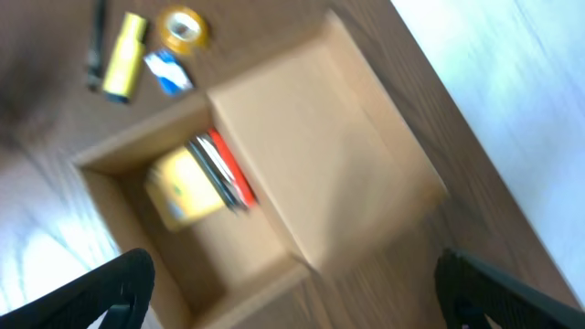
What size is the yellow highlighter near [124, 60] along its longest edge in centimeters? 11.3
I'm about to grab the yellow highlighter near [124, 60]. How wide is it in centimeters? 3.6
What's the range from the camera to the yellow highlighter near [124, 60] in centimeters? 36.5
